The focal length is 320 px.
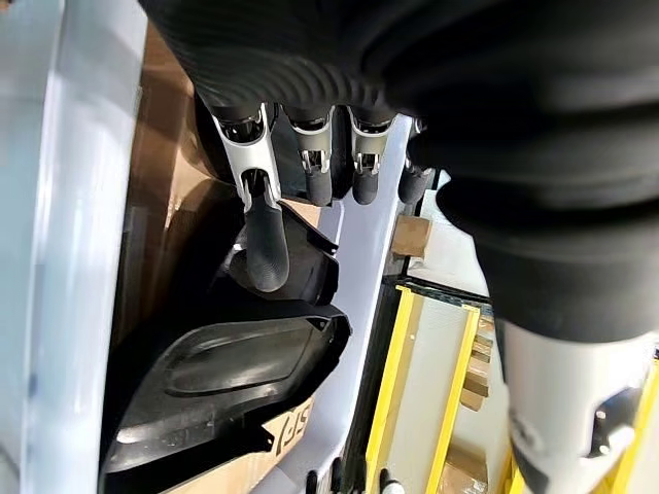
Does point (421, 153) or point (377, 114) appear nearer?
point (421, 153)

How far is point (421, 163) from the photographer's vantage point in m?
0.069

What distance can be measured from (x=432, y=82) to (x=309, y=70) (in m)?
0.032

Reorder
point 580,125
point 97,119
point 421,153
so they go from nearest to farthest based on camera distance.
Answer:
point 580,125 → point 421,153 → point 97,119

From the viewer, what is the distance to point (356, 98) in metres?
0.081

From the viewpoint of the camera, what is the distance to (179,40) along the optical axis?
72mm

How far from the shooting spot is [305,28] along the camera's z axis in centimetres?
6.1

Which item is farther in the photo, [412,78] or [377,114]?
[377,114]

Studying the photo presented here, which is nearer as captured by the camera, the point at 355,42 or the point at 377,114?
the point at 355,42

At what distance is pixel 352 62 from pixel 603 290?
61 millimetres

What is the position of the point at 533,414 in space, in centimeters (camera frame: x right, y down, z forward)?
(4.2, 3.1, 6.8)

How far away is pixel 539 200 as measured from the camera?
0.051 meters

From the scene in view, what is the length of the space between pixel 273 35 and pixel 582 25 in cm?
5.3

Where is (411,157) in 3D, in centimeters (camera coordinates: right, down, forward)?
(1.7, -2.4, 7.3)

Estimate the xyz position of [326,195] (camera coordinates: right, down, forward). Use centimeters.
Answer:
(-0.6, -4.2, 18.9)

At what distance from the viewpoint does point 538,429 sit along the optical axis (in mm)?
69

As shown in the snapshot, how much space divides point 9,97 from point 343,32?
0.177 meters

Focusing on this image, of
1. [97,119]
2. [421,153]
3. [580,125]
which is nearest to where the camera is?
[580,125]

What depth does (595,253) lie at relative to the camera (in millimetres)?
49

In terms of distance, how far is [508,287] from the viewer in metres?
0.061

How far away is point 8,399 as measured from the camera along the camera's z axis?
0.139m

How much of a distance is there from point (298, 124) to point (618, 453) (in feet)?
0.474
